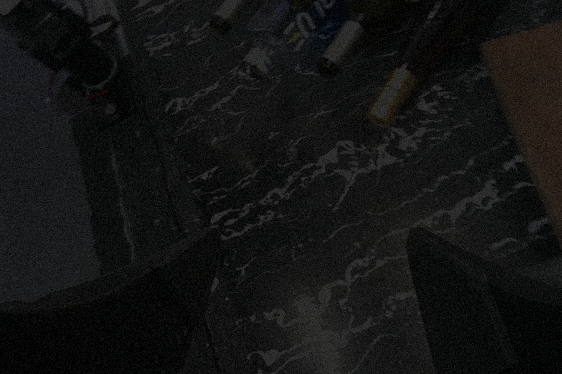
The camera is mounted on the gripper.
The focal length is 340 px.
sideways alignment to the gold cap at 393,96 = 8.8cm to the right.
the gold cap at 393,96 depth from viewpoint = 37.0cm.
